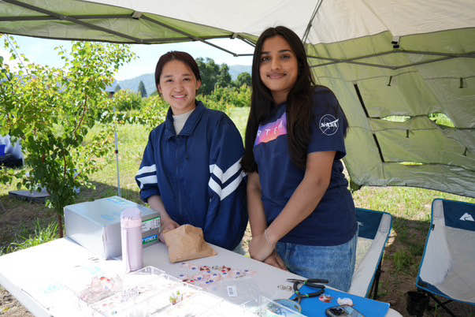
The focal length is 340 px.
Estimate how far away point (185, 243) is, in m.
1.354
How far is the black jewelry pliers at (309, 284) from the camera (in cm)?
112.8
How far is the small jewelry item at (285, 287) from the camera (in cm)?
113.2
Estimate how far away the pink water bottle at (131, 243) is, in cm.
123.9
